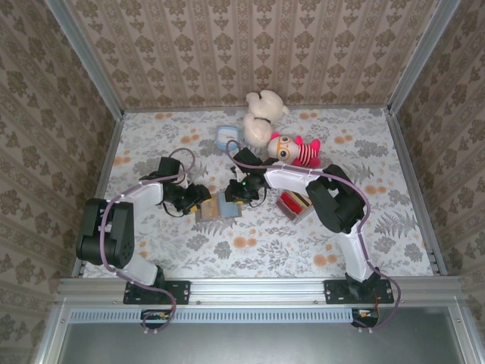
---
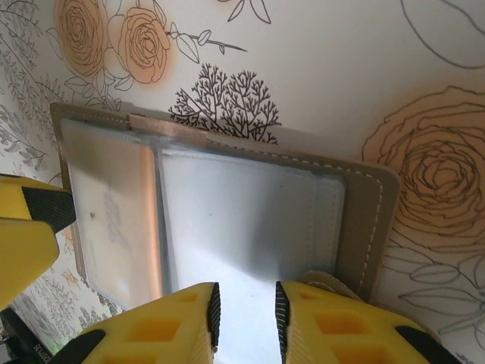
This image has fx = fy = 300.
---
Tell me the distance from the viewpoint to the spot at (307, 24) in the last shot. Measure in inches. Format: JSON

{"result_in": 2.9}

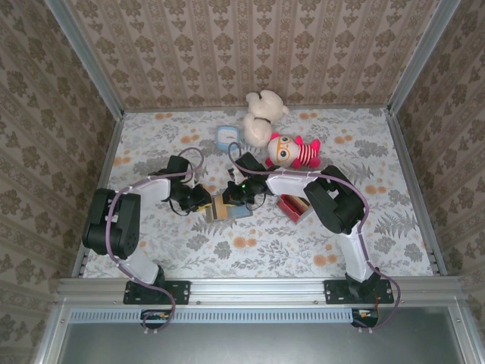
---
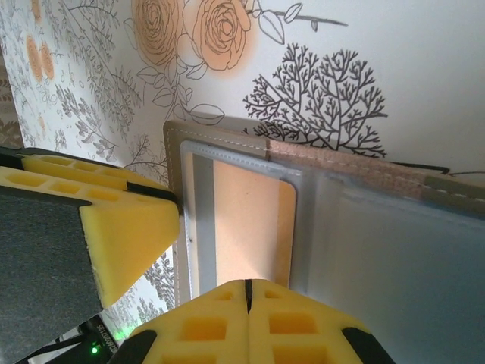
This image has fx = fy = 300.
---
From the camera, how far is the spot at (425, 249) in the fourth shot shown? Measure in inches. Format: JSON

{"result_in": 2.6}

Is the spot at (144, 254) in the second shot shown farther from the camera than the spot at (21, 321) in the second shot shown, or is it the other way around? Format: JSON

{"result": "spot at (21, 321) in the second shot shown"}

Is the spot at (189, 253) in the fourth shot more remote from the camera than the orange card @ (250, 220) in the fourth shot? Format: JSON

{"result": true}

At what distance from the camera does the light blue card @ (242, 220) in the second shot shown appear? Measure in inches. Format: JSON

{"result_in": 3.8}

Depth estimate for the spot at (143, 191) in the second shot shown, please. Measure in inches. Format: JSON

{"result_in": 4.6}

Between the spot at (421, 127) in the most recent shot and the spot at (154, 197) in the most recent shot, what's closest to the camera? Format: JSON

{"result": "spot at (421, 127) in the most recent shot"}

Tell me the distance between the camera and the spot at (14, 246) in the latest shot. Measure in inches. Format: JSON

{"result_in": 3.3}

